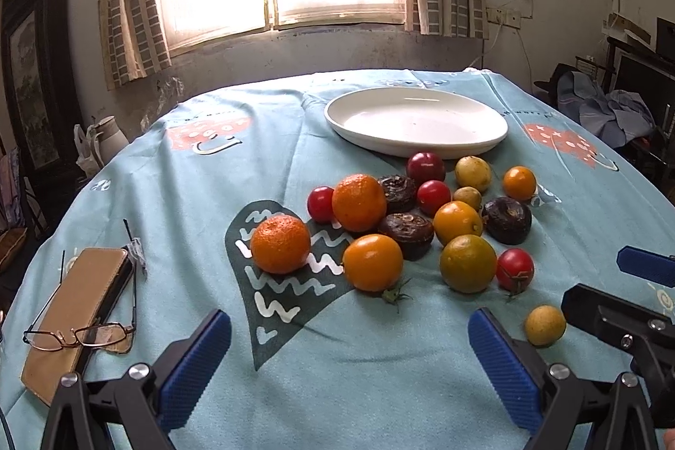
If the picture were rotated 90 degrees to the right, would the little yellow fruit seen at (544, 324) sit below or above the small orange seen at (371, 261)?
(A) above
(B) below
B
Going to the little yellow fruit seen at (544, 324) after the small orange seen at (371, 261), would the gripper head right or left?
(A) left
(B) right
B
